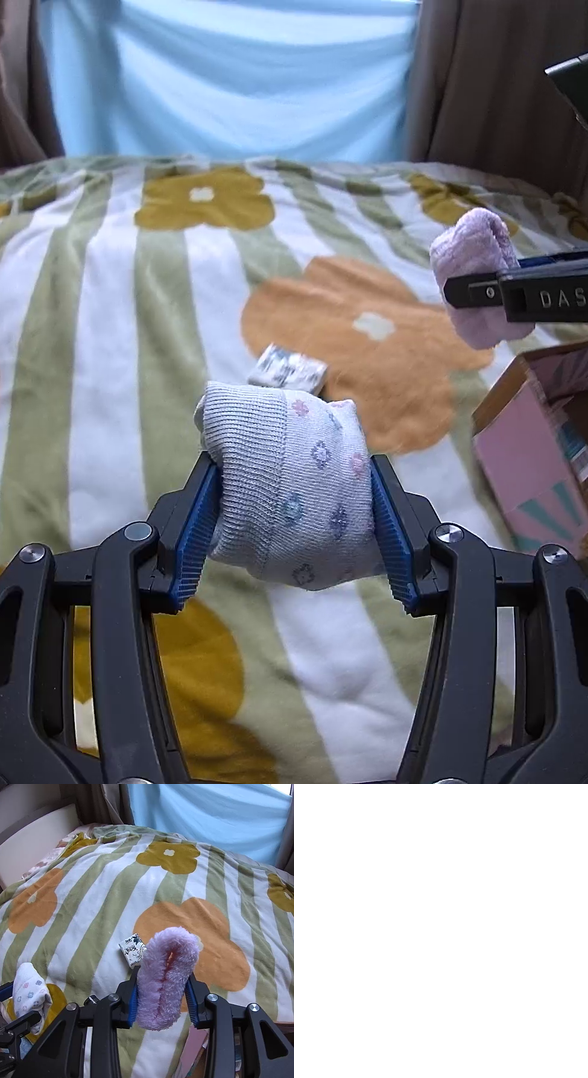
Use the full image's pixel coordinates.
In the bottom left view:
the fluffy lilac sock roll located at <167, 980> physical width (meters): 0.033
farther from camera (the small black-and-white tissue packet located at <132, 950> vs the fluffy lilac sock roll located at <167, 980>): small black-and-white tissue packet
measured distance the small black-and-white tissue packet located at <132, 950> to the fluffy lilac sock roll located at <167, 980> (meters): 0.201
